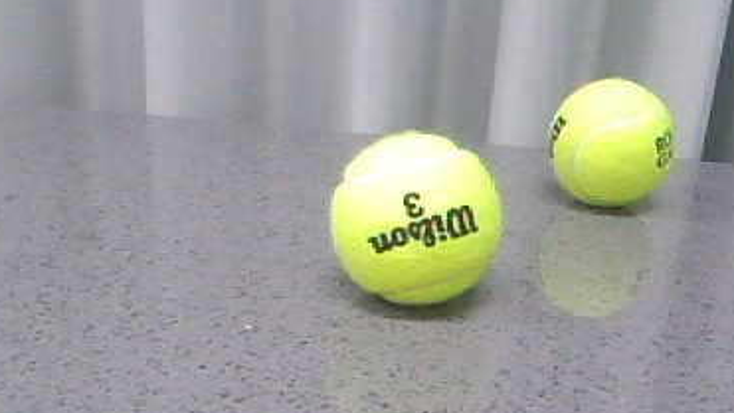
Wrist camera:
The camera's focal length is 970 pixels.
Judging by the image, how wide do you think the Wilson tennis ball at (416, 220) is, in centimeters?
~6.4cm

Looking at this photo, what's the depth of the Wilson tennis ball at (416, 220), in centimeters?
~34.9cm

